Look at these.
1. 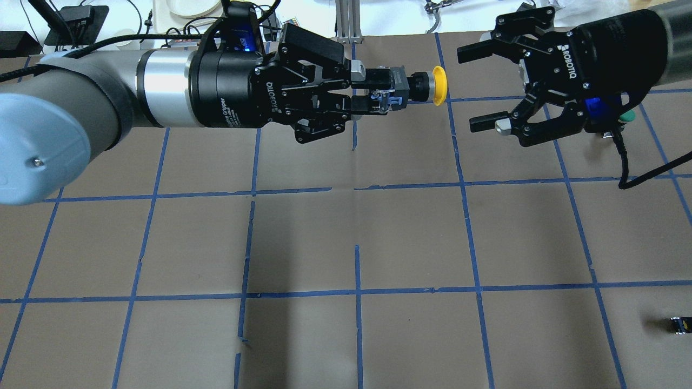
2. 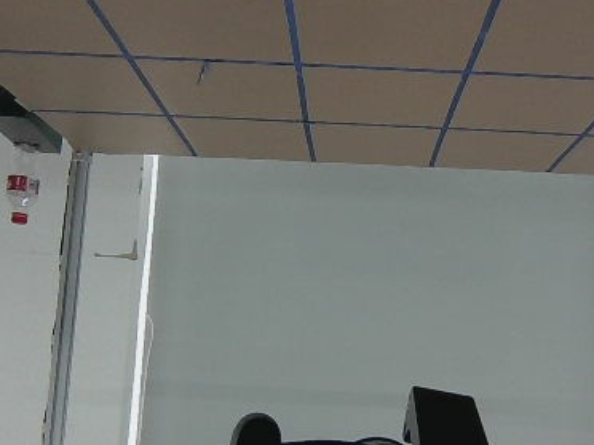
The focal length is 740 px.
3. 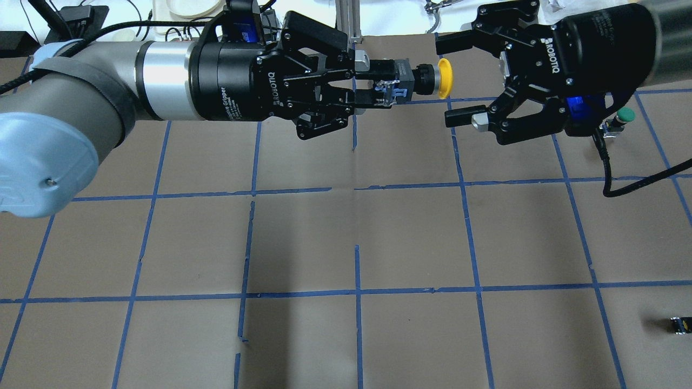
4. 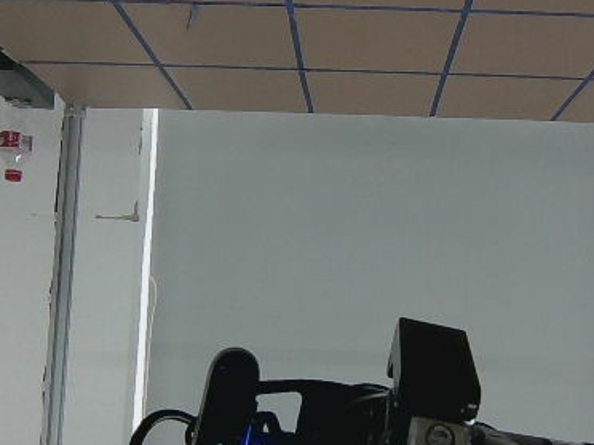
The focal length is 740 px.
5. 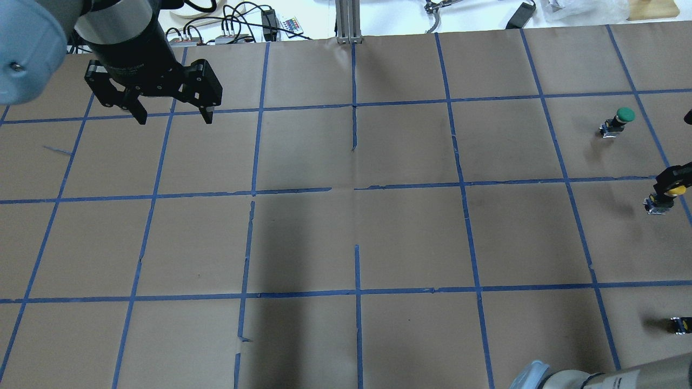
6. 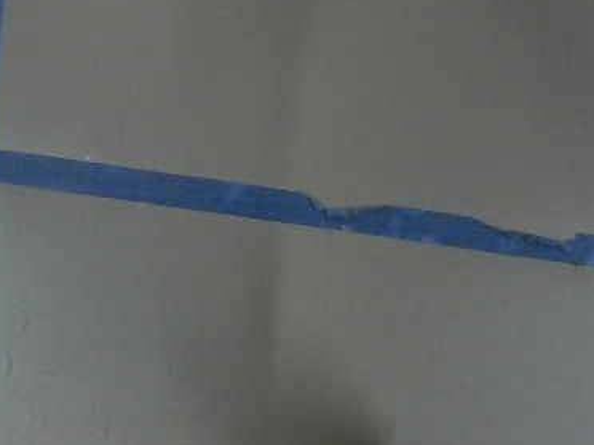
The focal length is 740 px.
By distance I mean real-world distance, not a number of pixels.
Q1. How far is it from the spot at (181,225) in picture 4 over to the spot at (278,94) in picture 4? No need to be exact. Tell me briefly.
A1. approx 4 ft

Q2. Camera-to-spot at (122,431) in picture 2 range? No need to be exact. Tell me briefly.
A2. It's roughly 8 ft from the lens.

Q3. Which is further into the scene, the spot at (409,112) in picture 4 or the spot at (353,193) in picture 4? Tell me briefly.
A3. The spot at (353,193) in picture 4, by depth.

